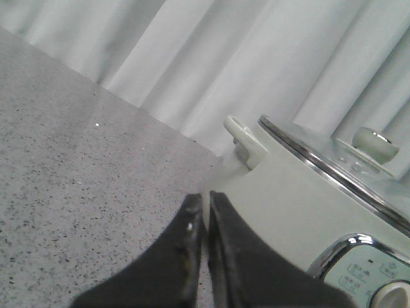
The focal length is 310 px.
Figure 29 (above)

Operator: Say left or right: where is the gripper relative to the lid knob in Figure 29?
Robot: left
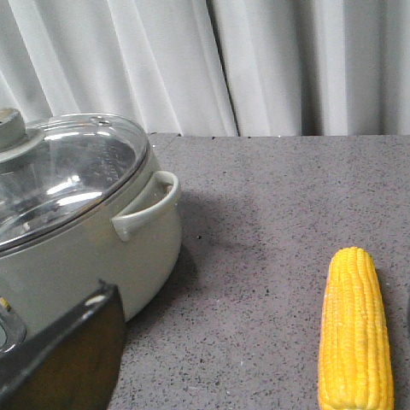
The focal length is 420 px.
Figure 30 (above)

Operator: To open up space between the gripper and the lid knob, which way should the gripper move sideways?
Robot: right
